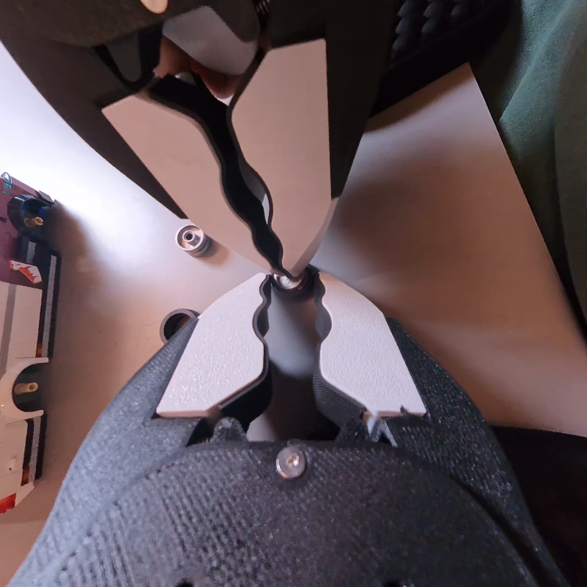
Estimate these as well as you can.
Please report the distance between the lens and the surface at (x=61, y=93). ~6.6 cm
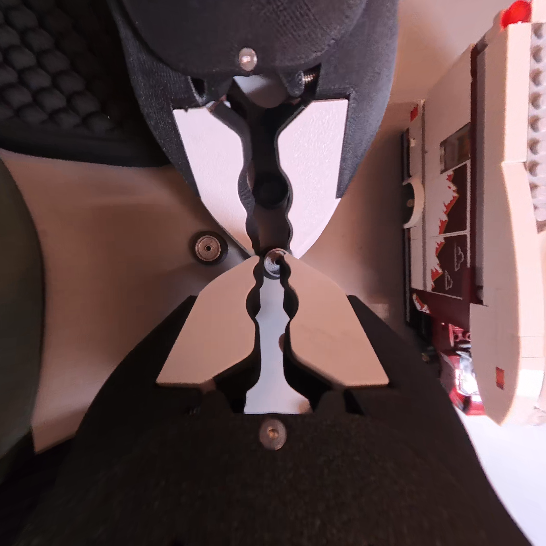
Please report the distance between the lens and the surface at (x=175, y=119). ~9.4 cm
